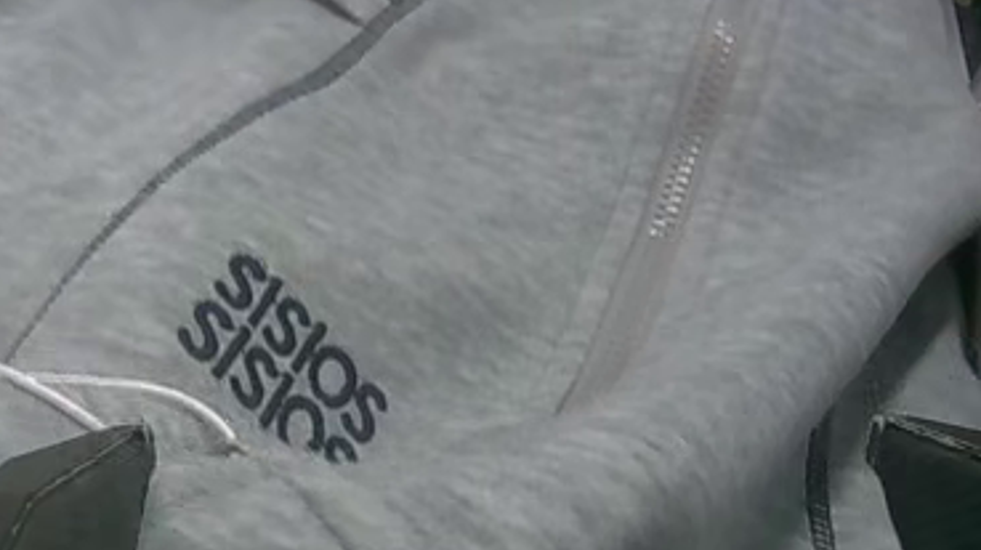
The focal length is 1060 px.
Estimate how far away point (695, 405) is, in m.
0.130
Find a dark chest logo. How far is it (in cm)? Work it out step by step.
Location: (285, 354)
Edges: (208, 289), (368, 448)
Span in the image = sqrt((368 - 208)**2 + (448 - 289)**2) = 226 px
True span ~ 3.4 cm
Depth = focal length * true span / span in the image = 1060 * 3.4 / 226 = 15.9 cm
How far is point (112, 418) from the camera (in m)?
0.127
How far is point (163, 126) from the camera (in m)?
0.194
